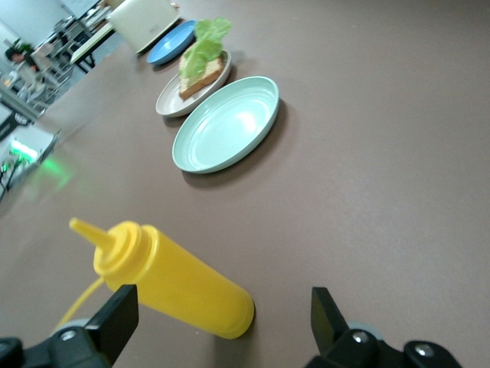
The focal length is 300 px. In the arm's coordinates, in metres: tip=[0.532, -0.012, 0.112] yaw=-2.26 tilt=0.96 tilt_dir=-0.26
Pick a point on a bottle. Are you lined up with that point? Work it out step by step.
Bottle: pixel (176, 280)
Where the gripper would land, going straight down: (306, 340)
Error right in the picture ≈ -0.042 m
Error up in the picture ≈ 0.018 m
Picture right, in the arm's axes = (cos(yaw), sin(yaw)) = (cos(-2.26), sin(-2.26)) = (-0.636, -0.772)
Picture up, in the arm's axes = (-sin(yaw), cos(yaw)) = (0.772, -0.636)
Move = error right × picture right + error up × picture up = -0.042 × (-0.636, -0.772) + 0.018 × (0.772, -0.636) = (0.041, 0.021) m
Target = tip + move = (0.532, -0.012) + (0.041, 0.021) = (0.573, 0.009) m
Distance to move = √(0.041² + 0.021²) = 0.046 m
Lined up (within 0.02 m)? 0.046 ≥ 0.02, so no
